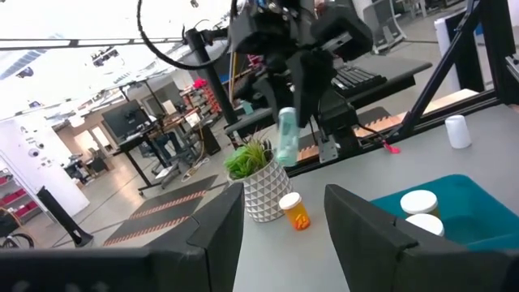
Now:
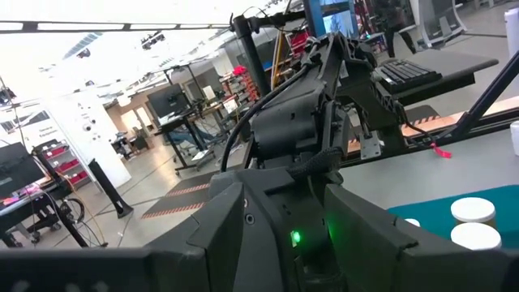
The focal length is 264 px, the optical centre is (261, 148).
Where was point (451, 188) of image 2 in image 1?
[402, 183]
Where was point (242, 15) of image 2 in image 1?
[194, 28]
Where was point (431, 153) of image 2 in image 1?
[382, 152]
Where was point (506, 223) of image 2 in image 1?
[447, 211]
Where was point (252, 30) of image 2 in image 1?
[206, 43]
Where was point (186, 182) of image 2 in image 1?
[152, 201]
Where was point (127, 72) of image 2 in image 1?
[78, 91]
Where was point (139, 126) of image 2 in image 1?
[96, 147]
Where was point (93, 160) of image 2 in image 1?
[43, 188]
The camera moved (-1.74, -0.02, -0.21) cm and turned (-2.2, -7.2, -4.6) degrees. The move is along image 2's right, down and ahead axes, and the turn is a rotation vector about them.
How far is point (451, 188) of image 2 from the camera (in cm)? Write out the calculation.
In image 1: (402, 183)
Lens distortion: small
Corrected for the turn = (402, 183) rotated by (2.2, 7.2, 4.6) degrees = (444, 188)
Parallax in x = 444 − 451 = -7 px, too small to triangulate
Depth by eye ≈ 47.0 cm
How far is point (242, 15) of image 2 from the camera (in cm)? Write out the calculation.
In image 1: (194, 28)
Lens distortion: small
Corrected for the turn = (194, 28) rotated by (2.2, 7.2, 4.6) degrees = (238, 15)
Parallax in x = 238 − 242 = -4 px, too small to triangulate
Depth by eye ≈ 96.2 cm
